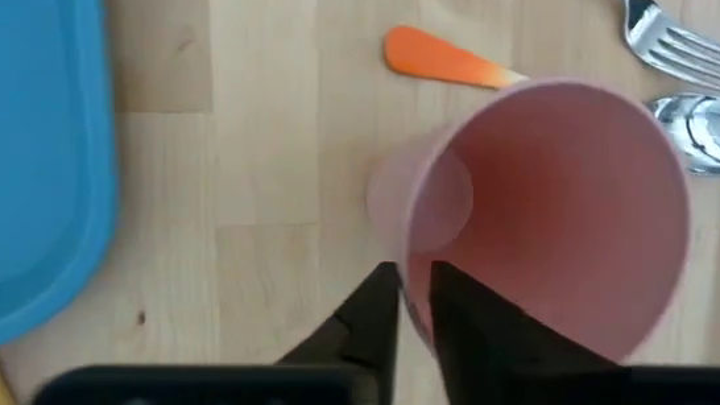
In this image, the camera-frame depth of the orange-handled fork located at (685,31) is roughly 22 cm.
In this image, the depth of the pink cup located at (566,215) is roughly 13 cm.
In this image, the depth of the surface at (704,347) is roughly 24 cm.
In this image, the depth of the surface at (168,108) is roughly 18 cm.
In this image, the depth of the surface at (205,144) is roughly 19 cm.
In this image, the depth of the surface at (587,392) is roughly 4 cm.
